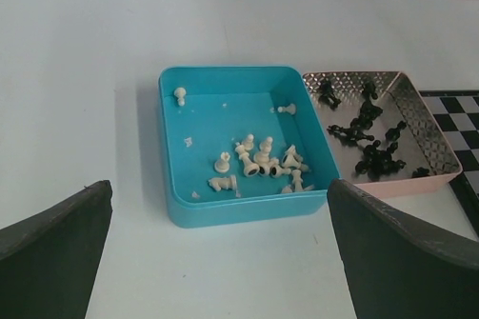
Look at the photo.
[INFO] the blue tray located at (232,103) side relative to gripper (left/right): Right
[INFO] remaining stroke from fingertips to the blue tray located at (232,103): 276 mm
